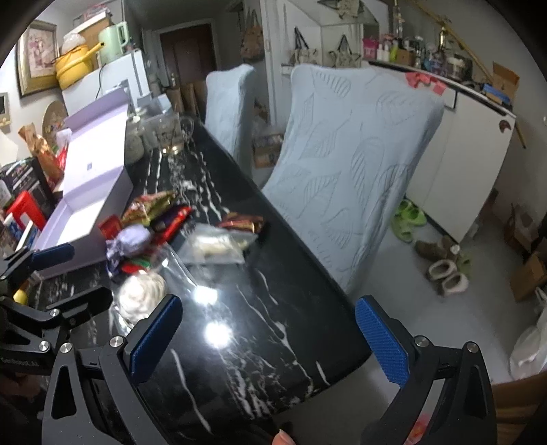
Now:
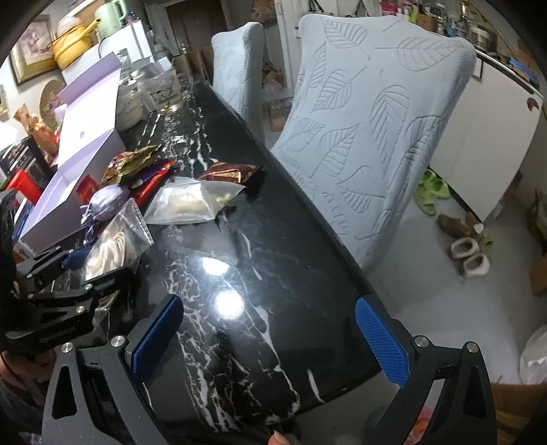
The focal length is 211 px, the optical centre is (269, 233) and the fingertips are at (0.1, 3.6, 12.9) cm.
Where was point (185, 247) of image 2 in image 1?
[213, 281]
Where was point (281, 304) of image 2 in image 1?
[293, 319]
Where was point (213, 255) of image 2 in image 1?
[238, 288]
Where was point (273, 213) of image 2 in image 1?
[280, 256]
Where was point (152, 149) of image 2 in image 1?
[170, 195]
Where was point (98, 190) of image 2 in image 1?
[124, 229]
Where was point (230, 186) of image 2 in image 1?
[247, 235]
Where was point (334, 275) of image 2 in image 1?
[328, 299]
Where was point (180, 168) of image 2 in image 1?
[195, 215]
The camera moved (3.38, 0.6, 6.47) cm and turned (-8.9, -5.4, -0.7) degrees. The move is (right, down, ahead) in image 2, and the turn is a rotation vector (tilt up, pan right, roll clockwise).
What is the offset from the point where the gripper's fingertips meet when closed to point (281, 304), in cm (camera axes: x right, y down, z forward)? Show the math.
In image 1: (293, 319)
Lens distortion: small
With the camera's turn undone = (293, 319) rotated by (8.9, 5.4, 0.7) degrees = (311, 284)
Shift in x = 311 - 281 = 30 px
Pixels from centre = 311 - 269 = 42 px
Depth = (focal length * move right - pixels from centre * move ahead) / shift = (211 * 3.38 - 42 * 6.47) / 30 = (713.18 - 271.74) / 30 = 441.44 / 30 = 14.7 cm
Right of the camera ≈ 0.9 cm
Down from the camera ≈ 5.1 cm
From the fingertips = (right, down, depth) - fingertips = (0.9, 5.1, 14.7) - (0.1, 3.6, 12.9) = (0.8, 1.5, 1.8) cm
Would closing now pinch that exact spot? no
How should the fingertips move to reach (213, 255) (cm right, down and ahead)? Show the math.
In image 1: (238, 288)
Lens distortion: small
With the camera's turn undone = (238, 288) rotated by (8.9, 5.4, 0.7) degrees = (258, 253)
Shift in x = 258 - 213 = 45 px
Pixels from centre = 258 - 269 = -11 px
Depth = (focal length * move right - pixels from centre * move ahead) / shift = (211 * 3.38 - (-11) * 6.47) / 45 = (713.18 - (-71.17)) / 45 = 784.35 / 45 = 17.4 cm
Right of the camera = (x - centre x) * depth / focal length = (213 - 269) * 17.4 / 211 = -4.6 cm
Down from the camera = (y - centre y) * depth / focal length = (255 - 233) * 17.4 / 211 = 1.8 cm
From the fingertips = (right, down, depth) - fingertips = (-4.6, 1.8, 17.4) - (0.1, 3.6, 12.9) = (-4.7, -1.8, 4.5) cm
Would closing now pinch that exact spot? no
